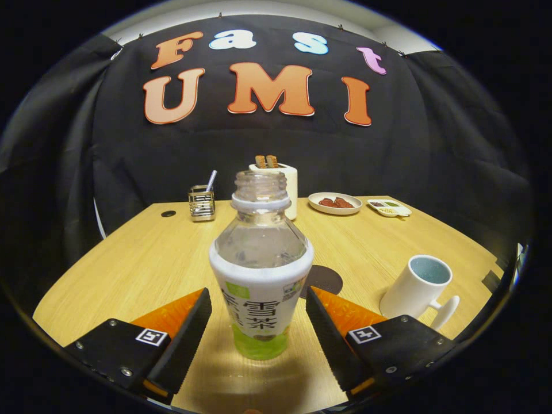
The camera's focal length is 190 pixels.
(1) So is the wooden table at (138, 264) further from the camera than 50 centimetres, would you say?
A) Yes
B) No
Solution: B
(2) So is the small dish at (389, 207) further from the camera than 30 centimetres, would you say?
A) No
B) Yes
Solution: B
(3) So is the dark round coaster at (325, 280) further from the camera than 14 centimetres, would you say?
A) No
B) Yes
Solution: B
